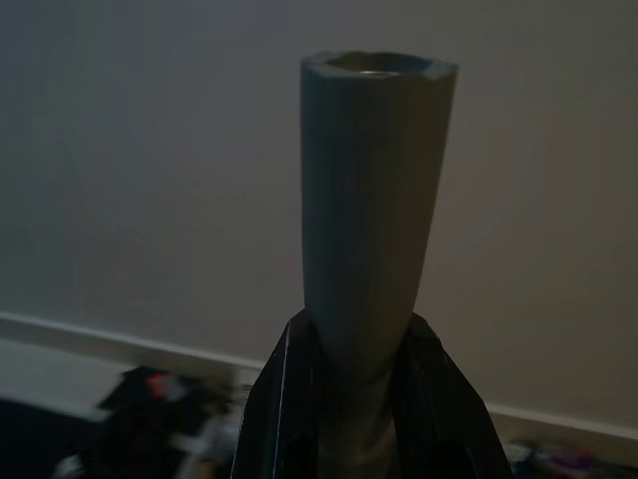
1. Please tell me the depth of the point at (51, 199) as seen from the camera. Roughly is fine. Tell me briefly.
Depth: 788 millimeters.
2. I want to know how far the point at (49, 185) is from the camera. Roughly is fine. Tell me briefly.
I'd estimate 777 millimeters.
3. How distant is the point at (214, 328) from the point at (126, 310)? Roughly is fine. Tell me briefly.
The distance is about 207 millimeters.
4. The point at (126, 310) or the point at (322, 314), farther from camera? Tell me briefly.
The point at (126, 310) is further.
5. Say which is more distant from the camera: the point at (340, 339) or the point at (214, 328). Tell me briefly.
It's the point at (214, 328).
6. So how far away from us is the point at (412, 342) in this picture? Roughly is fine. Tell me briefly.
80 millimeters or so.
